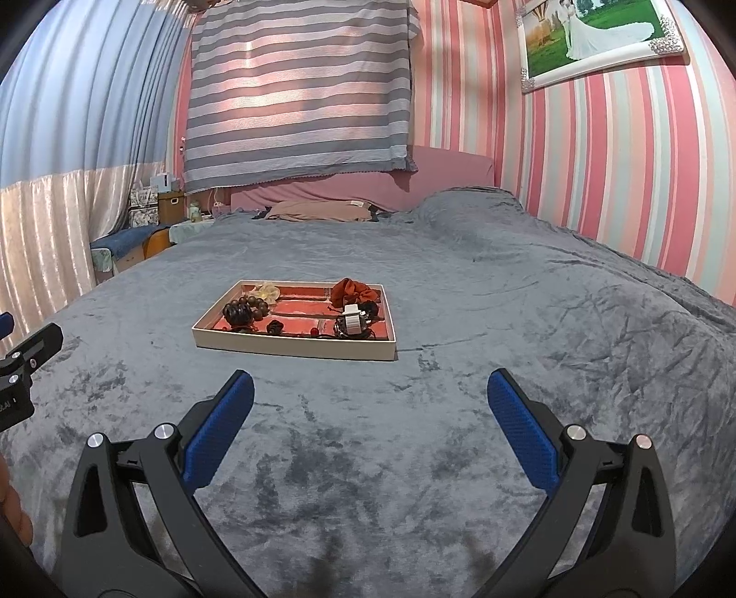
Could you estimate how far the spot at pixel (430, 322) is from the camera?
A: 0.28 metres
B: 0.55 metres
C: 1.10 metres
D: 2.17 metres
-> B
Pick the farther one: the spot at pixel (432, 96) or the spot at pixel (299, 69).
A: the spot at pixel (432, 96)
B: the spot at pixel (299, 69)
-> A
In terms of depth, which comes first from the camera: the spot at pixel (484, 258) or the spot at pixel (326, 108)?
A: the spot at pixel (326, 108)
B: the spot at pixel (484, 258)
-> B
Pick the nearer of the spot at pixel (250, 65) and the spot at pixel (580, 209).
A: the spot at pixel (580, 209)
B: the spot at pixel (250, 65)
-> A
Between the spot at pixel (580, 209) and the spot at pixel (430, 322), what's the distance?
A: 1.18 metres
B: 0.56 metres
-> A
